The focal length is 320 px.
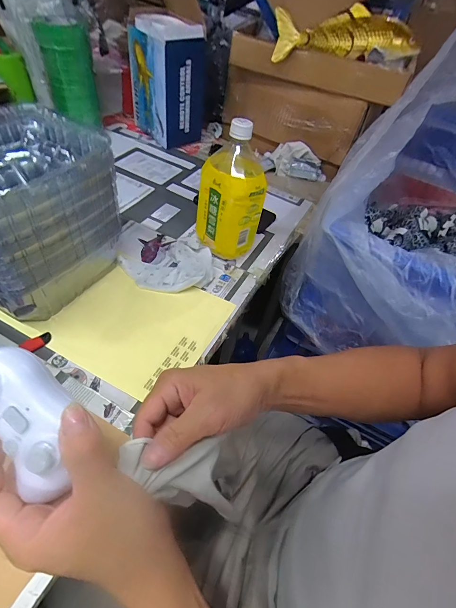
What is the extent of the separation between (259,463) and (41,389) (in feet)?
1.261

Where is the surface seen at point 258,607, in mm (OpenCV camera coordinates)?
(37, 369, 351)

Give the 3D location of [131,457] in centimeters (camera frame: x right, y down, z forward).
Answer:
(-7.6, 12.1, 23.5)

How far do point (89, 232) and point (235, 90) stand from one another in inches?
23.74

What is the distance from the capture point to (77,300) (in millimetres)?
462

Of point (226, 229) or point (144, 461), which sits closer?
point (144, 461)

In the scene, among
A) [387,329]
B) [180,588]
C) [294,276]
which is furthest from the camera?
[294,276]

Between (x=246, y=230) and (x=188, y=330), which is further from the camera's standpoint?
(x=246, y=230)

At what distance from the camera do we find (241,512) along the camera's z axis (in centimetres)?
43.4

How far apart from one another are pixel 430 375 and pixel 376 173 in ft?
1.217

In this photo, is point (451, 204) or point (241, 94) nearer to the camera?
point (241, 94)

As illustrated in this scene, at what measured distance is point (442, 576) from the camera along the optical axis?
16.2 cm

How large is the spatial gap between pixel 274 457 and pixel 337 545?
0.263m

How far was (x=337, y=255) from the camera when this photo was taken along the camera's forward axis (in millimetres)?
524

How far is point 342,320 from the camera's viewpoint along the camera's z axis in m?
0.582

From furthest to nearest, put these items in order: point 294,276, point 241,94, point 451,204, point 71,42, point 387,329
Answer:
point 451,204, point 241,94, point 71,42, point 294,276, point 387,329

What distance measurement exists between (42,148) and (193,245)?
253 mm

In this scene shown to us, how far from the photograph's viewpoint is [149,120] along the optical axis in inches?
32.82

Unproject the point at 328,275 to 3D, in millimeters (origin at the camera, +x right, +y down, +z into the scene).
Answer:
(171, -44, 561)

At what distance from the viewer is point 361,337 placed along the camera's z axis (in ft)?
1.818

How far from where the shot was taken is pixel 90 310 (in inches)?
17.88

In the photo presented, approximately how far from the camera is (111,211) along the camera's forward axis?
18.11 inches

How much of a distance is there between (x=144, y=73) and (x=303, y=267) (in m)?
0.585
